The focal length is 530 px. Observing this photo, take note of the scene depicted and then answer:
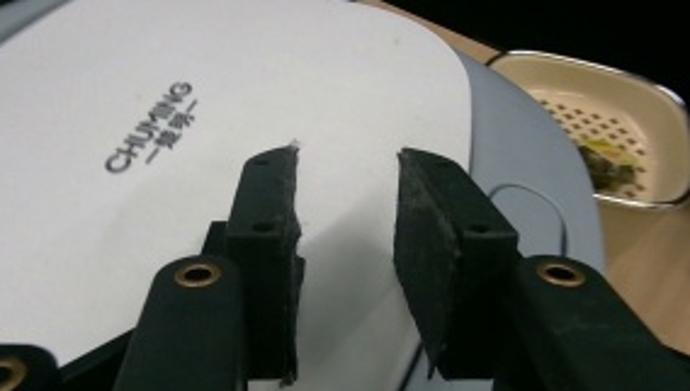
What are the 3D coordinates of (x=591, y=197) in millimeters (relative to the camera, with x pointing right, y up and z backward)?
(65, -1, -144)

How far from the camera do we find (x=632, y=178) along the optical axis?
354mm

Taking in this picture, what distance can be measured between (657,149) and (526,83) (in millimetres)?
99

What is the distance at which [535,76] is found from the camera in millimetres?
406

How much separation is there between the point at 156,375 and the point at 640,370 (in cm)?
5.3

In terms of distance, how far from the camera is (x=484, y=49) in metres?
0.626

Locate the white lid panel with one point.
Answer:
[98, 163]

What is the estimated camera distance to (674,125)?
0.371 metres

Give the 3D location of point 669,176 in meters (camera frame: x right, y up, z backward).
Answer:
(0.207, 0.012, -0.350)

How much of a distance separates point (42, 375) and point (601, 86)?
421 mm

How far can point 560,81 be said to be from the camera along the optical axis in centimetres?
40.6

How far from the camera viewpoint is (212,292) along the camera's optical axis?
0.068m

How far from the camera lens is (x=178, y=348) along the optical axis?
0.059 metres

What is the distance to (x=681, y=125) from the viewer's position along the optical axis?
1.205 feet
